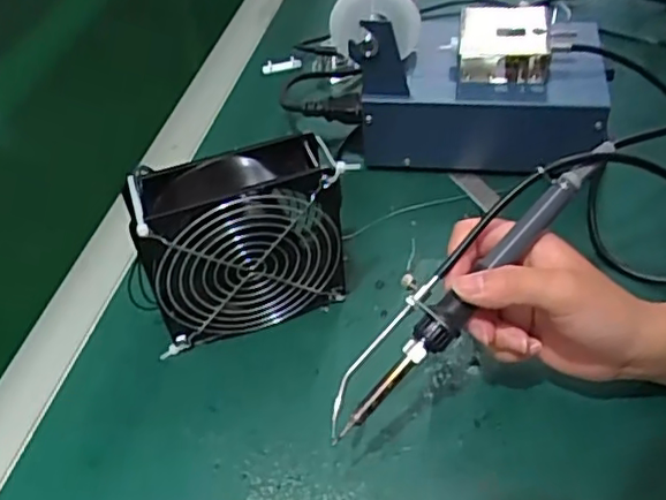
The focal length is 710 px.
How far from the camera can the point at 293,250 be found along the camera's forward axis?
16.97 inches

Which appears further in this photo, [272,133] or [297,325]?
[272,133]

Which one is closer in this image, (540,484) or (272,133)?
(540,484)

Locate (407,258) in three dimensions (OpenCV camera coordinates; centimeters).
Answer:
(5.4, 0.6, 51.0)

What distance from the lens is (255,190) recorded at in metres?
0.395

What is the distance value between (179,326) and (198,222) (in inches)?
3.60

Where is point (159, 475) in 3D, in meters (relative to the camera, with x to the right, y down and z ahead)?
(-0.101, 0.131, 0.412)

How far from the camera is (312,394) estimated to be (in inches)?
17.36

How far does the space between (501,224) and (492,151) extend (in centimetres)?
15.9

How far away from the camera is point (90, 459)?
421 mm

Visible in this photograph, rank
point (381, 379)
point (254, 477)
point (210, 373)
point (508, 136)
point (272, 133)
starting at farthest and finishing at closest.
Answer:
point (272, 133) > point (508, 136) > point (210, 373) > point (254, 477) > point (381, 379)

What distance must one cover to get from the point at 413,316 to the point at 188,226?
13.3cm

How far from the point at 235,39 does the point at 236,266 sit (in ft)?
1.115

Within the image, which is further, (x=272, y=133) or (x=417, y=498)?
(x=272, y=133)

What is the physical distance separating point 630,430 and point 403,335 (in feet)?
0.492

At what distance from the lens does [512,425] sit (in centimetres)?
41.7

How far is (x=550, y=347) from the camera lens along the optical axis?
397 millimetres

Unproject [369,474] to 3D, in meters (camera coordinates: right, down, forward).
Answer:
(0.021, 0.128, 0.402)

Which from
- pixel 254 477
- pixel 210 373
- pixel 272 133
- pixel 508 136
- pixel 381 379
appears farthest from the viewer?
pixel 272 133

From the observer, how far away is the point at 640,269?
0.484 m

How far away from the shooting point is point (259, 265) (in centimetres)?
43.2

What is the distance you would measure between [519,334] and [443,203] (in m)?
0.178

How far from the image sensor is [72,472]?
0.417 m
